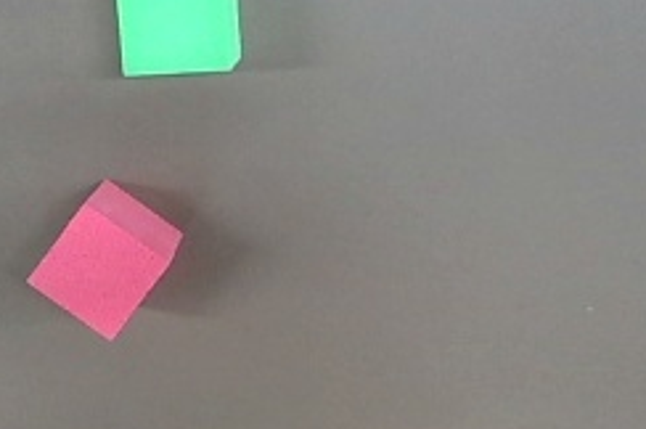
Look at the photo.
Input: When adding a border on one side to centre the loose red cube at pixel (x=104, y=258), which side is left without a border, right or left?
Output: Right.
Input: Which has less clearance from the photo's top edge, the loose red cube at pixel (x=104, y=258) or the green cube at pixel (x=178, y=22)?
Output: The green cube.
